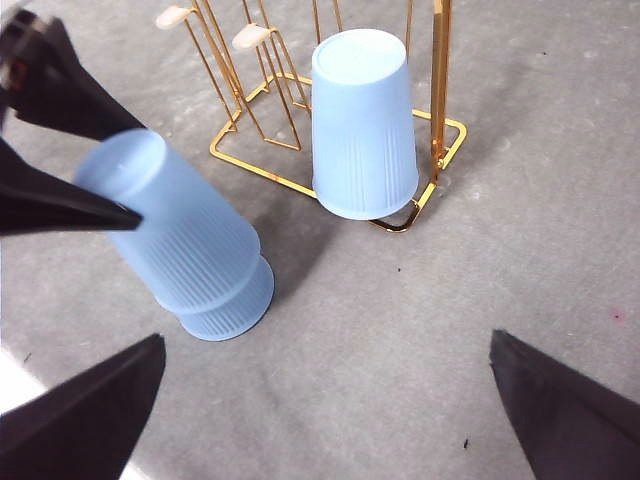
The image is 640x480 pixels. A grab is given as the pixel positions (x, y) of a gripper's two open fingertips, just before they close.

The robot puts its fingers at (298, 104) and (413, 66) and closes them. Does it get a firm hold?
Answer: Yes

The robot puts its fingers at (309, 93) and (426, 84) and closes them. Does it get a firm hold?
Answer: Yes

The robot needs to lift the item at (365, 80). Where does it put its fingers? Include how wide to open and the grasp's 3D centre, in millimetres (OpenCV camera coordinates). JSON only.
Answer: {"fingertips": [[296, 122], [429, 94]], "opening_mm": 85, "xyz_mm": [21, -82, 284]}

